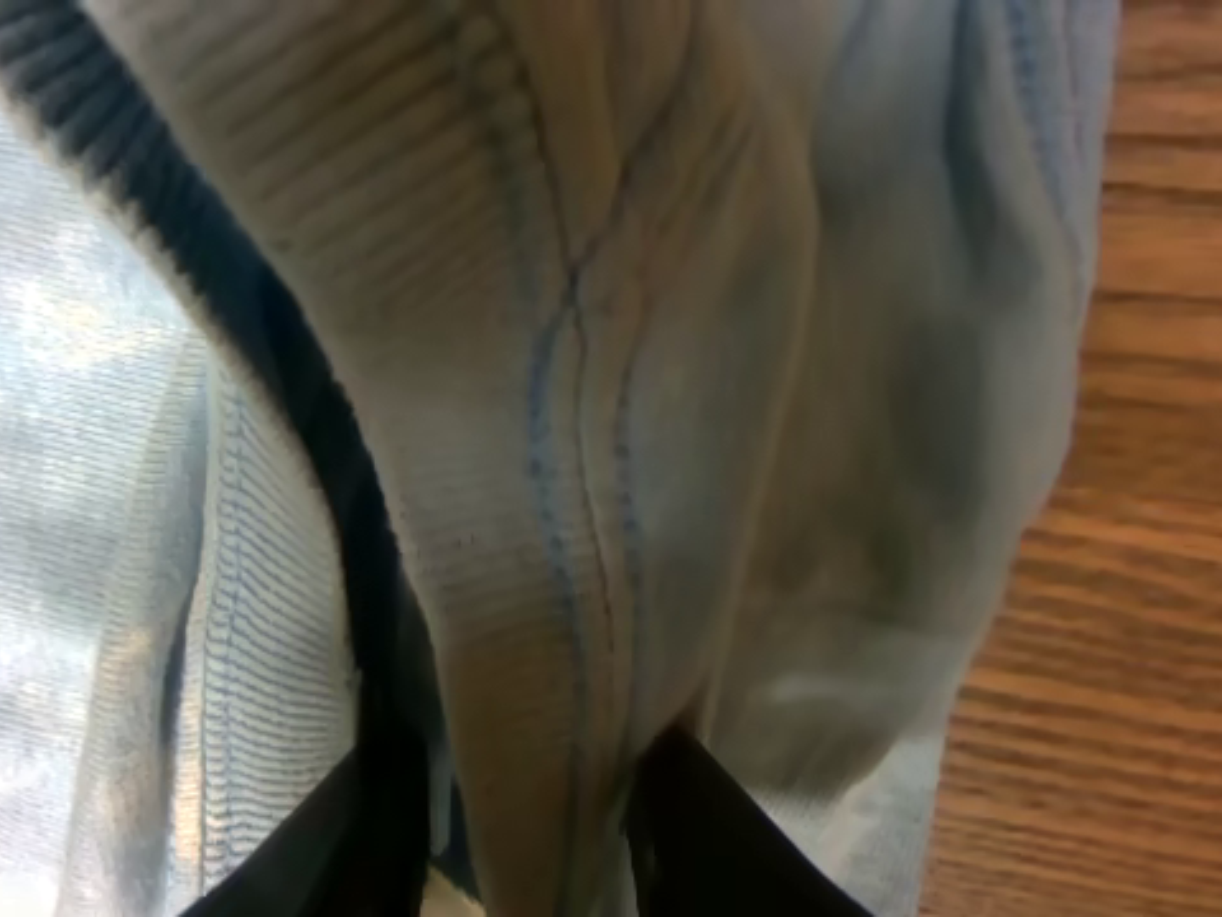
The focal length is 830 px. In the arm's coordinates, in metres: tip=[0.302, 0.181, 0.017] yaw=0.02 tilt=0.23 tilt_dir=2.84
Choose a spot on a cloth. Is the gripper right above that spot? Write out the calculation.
Cloth: at (670, 238)
Going straight down, the gripper lands at: (523, 758)
Gap right in the picture ≈ 0.013 m
Gap up in the picture ≈ 0.059 m
Picture right, in the arm's axes = (cos(yaw), sin(yaw)) = (cos(0.02), sin(0.02)) = (1.000, 0.020)
Picture up, in the arm's axes = (-sin(yaw), cos(yaw)) = (-0.020, 1.000)
Move = gap right · picture right + gap up · picture up = 0.013 · (1.000, 0.020) + 0.059 · (-0.020, 1.000) = (0.012, 0.059) m
Goal = tip + move = (0.302, 0.181) + (0.012, 0.059) = (0.314, 0.240) m
Distance to move = √(0.012² + 0.059²) = 0.060 m
Lined up (within 0.02 m)? 0.060 ≥ 0.02, so no
